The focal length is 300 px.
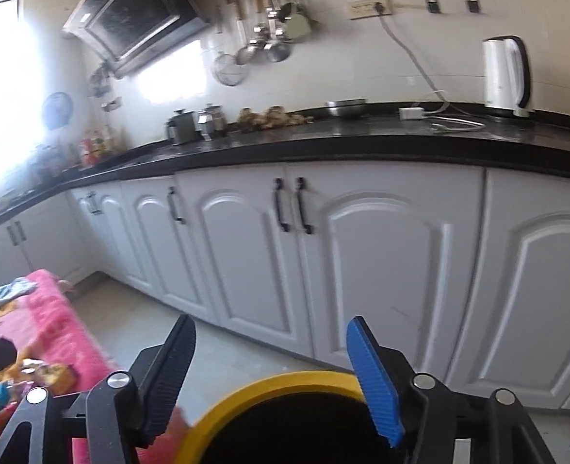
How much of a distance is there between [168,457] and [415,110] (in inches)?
33.61

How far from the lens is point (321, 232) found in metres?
0.64

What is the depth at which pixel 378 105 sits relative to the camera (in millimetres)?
936

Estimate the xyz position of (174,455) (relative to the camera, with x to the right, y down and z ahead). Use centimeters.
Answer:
(-11.2, 23.0, 22.7)

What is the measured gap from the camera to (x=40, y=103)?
5.192 feet

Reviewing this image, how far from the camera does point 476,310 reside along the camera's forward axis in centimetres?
50.6

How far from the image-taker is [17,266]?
122.0cm

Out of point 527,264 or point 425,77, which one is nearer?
point 527,264

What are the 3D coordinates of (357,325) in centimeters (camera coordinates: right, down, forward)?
(2.8, 3.5, 10.6)

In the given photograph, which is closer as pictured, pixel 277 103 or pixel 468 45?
pixel 468 45

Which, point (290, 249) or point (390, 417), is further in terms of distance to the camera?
point (290, 249)

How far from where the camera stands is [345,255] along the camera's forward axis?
0.64 m

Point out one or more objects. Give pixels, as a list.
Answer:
- kettle (507,75)

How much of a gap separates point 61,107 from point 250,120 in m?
1.85

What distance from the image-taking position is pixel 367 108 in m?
0.94

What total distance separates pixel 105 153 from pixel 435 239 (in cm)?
213.2

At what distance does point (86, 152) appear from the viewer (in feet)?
5.66

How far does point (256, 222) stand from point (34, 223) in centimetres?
155.2
